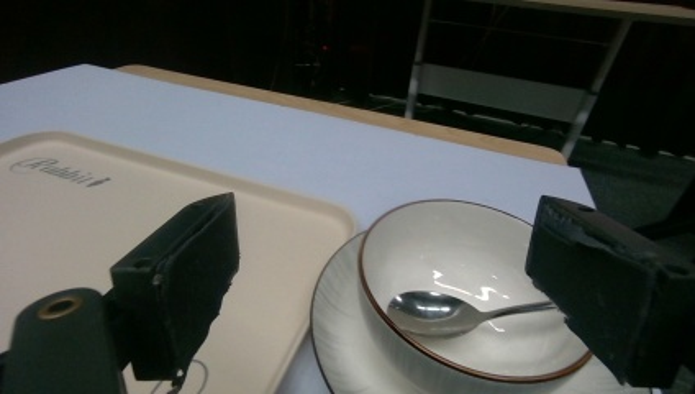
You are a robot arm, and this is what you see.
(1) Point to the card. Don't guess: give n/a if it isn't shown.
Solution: n/a
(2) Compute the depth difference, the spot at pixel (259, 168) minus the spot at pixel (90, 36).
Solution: Depth difference is -755 mm.
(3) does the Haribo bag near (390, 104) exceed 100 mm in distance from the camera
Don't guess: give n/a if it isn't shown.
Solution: n/a
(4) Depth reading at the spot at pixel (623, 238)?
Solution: It's 69 mm away.
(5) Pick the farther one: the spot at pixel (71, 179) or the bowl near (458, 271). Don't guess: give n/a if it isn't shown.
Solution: The spot at pixel (71, 179) is farther.
